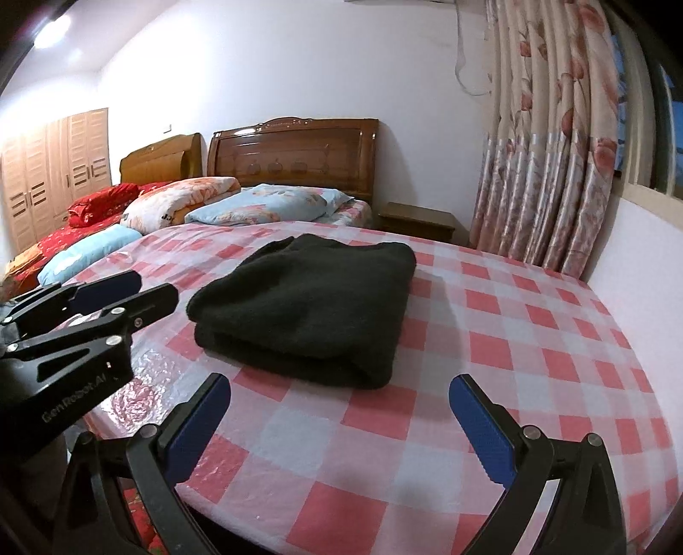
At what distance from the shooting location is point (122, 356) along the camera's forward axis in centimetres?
7.4

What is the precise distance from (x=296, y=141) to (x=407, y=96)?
884mm

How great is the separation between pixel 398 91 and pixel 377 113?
0.241 meters

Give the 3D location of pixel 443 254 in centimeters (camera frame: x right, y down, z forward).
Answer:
(21.3, -9.1, 51.2)

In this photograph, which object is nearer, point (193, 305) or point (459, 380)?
point (459, 380)

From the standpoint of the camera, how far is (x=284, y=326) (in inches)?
8.86

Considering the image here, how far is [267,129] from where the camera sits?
174.5 cm

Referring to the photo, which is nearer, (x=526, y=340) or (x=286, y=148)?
(x=526, y=340)

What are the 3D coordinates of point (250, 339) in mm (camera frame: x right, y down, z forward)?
(-81, 37, 227)

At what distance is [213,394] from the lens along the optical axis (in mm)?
94

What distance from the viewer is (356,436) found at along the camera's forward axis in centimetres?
19.9

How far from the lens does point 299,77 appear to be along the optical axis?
1501 millimetres

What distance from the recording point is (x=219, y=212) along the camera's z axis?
1.055 meters

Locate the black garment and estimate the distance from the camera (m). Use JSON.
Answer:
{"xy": [307, 307], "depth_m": 0.234}

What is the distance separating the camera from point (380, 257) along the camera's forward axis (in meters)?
0.341

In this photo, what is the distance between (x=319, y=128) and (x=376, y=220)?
0.822 metres

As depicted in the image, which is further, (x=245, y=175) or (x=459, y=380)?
(x=245, y=175)

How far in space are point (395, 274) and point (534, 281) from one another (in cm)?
37.0
